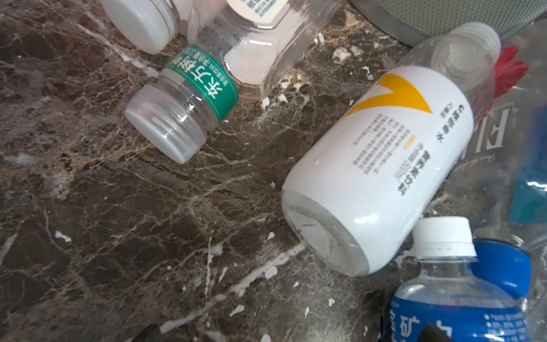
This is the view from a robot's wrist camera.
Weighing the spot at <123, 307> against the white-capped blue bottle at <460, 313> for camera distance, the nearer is the white-capped blue bottle at <460, 313>.
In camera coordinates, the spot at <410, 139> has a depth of 5.2 inches.
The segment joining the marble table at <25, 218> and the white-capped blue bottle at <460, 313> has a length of 9.1 inches.
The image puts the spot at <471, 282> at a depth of 5.5 inches.
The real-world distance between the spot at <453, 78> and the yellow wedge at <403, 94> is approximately 1.7 inches.
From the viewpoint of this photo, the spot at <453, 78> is 6.3 inches away.
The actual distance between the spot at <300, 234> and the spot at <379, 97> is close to 3.2 inches.
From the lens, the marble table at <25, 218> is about 6.4 inches away.
